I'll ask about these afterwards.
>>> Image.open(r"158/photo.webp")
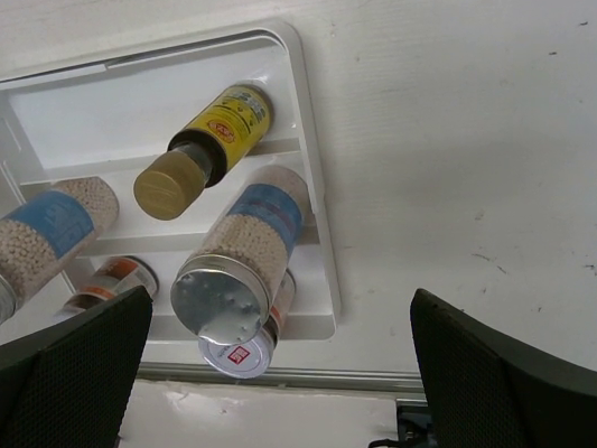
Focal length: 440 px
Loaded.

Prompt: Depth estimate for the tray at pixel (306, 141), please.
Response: 315 mm.

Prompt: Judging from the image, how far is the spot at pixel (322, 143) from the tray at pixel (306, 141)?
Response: 41 mm.

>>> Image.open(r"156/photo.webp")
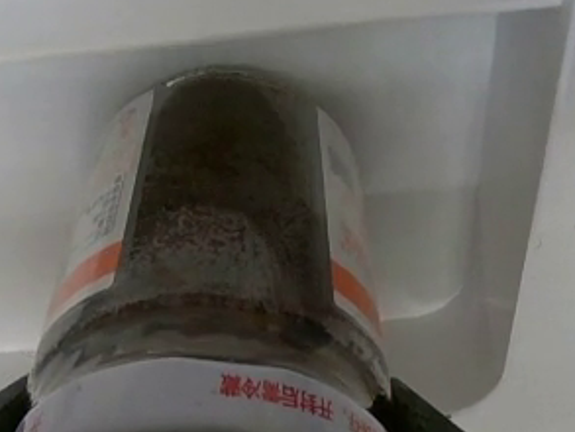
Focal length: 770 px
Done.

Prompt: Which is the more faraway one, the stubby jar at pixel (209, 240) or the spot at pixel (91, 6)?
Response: The spot at pixel (91, 6).

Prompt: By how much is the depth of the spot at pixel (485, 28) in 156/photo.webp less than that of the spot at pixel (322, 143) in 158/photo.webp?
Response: 185 mm.

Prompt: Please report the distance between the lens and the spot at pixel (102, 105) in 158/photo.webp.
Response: 372 mm.

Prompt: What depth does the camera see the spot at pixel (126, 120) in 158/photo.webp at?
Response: 374 mm.

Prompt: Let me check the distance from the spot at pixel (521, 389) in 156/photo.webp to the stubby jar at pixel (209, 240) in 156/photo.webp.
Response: 157 mm.

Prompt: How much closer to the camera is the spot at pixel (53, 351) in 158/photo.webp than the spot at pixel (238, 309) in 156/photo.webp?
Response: 25 mm.

